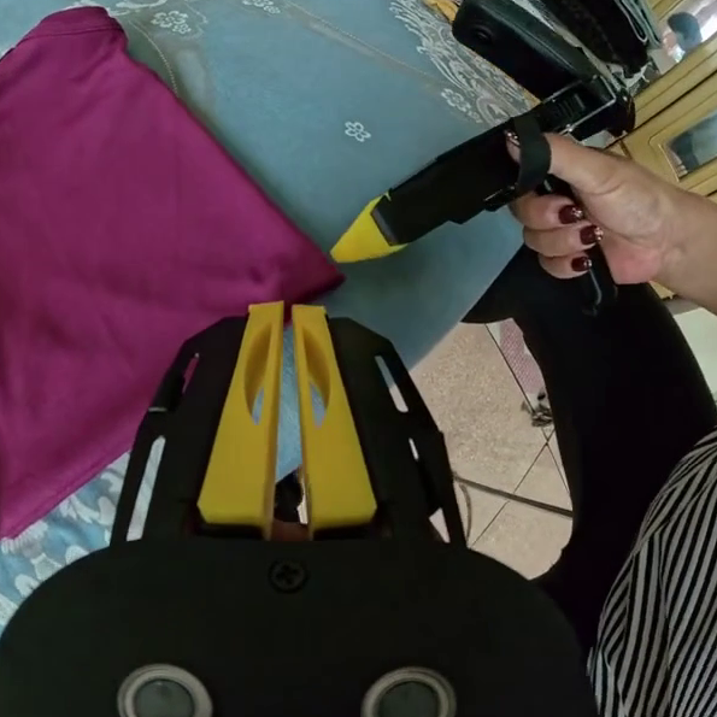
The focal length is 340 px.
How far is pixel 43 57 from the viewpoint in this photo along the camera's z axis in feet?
0.478

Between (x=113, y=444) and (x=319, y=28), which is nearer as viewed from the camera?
(x=113, y=444)

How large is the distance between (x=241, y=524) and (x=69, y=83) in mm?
409

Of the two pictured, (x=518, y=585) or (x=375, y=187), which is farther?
(x=375, y=187)

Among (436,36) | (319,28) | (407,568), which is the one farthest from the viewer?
(436,36)

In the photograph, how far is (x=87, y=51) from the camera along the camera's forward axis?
6.88 inches

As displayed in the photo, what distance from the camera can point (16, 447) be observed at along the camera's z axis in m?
0.144

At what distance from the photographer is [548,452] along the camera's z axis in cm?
130.1

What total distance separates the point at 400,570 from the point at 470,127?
0.522 m

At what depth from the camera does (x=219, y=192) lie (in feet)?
0.781

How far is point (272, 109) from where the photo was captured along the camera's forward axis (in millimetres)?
283

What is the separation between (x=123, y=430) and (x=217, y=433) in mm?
167

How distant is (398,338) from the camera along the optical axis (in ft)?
1.052

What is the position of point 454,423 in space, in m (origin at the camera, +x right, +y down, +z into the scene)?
(0.318, 0.212, 1.098)

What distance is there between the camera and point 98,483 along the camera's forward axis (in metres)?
0.177

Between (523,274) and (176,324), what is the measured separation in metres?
0.463

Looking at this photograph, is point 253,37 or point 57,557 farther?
point 253,37

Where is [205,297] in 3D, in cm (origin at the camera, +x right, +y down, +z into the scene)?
(-10.9, -4.3, 22.3)

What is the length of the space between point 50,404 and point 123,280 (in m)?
0.104

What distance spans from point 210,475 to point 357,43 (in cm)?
54.9

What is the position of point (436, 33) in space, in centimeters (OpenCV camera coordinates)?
(18.4, -58.0, 44.1)

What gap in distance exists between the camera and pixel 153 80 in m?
0.215

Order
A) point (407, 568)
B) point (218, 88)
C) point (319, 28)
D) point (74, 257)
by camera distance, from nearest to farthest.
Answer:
point (407, 568) < point (74, 257) < point (218, 88) < point (319, 28)
